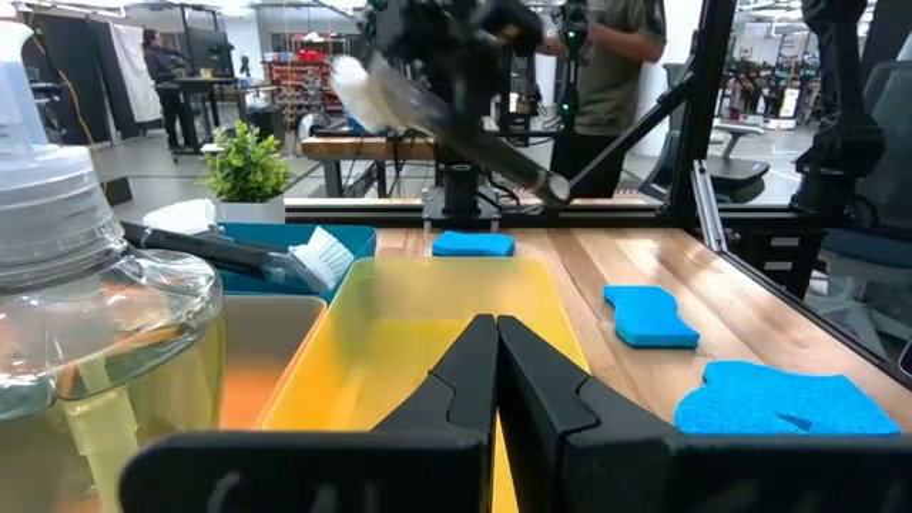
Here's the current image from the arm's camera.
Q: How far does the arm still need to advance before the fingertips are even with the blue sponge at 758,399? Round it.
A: 8 inches
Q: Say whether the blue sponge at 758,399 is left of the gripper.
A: No
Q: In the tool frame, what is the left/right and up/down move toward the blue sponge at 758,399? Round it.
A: Right by 9 inches, down by 7 inches
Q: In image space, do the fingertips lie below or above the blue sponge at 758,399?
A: Above
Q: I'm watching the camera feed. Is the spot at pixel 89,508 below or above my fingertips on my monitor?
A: Below
